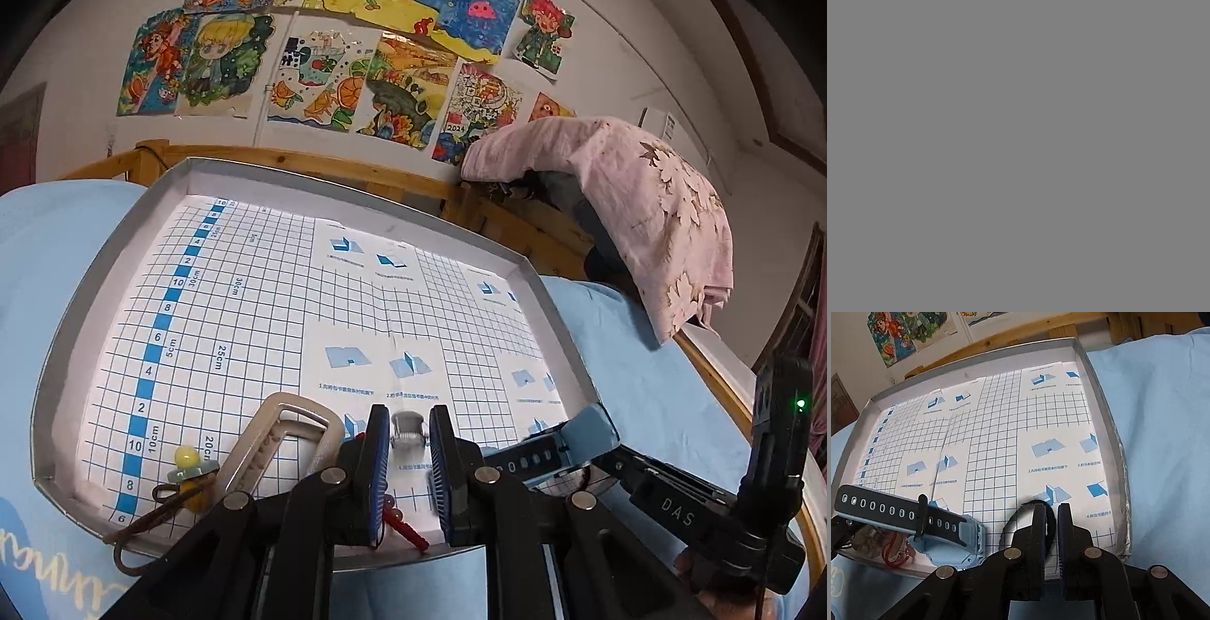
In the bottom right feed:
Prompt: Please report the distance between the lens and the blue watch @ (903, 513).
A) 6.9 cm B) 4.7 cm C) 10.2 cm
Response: C

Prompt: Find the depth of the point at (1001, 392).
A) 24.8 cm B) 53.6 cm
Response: A

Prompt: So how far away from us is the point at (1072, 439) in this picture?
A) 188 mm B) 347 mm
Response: A

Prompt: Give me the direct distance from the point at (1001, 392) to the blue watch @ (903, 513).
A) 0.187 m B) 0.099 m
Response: A

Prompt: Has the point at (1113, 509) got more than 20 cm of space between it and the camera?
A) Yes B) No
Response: B

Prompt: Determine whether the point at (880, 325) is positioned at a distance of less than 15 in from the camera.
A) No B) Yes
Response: A

